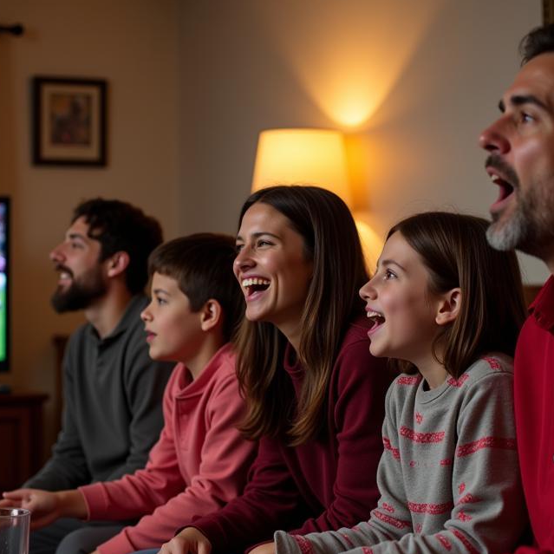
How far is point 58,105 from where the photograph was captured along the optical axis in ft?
20.1

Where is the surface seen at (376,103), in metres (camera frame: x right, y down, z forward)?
(0.38, -0.67, 4.73)

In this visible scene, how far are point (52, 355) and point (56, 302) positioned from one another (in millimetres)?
2715

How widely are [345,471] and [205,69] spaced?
171 inches

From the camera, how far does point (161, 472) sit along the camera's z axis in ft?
9.04

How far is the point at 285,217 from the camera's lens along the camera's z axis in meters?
2.29

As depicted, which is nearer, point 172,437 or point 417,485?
point 417,485

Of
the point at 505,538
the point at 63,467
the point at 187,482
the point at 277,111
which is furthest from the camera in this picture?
the point at 277,111

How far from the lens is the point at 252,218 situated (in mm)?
2329

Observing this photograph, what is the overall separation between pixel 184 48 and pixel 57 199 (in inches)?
41.7

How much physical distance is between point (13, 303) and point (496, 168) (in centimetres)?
469

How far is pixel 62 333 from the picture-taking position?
240 inches

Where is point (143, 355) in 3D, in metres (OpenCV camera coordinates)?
(-0.35, 0.21, 3.14)

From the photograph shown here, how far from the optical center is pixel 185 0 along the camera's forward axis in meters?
6.38

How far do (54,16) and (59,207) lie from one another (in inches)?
37.9

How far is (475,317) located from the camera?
183cm

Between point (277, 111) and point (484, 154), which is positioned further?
point (277, 111)

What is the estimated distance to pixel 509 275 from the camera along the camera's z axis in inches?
73.8

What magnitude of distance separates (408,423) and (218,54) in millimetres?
4370

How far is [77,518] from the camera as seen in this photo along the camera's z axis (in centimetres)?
293

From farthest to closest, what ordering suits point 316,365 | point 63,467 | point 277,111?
point 277,111
point 63,467
point 316,365

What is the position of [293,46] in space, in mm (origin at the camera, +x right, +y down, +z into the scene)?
(70, -1002, 5306)
